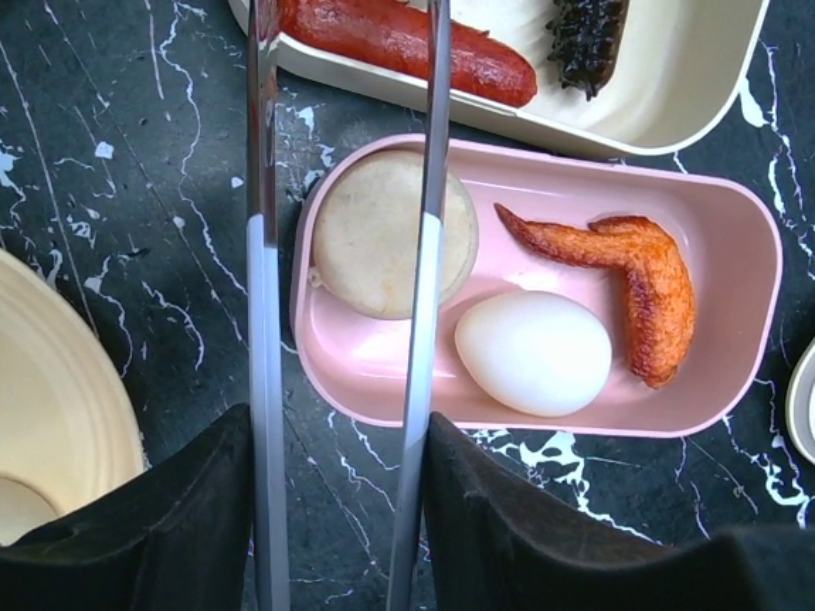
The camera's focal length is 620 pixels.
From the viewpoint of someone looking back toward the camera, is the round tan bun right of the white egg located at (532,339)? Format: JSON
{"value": "yes"}

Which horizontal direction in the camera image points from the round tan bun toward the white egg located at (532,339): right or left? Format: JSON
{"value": "right"}

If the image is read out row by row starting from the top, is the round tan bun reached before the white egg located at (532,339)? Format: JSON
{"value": "yes"}

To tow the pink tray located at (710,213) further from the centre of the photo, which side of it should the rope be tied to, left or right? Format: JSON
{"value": "right"}

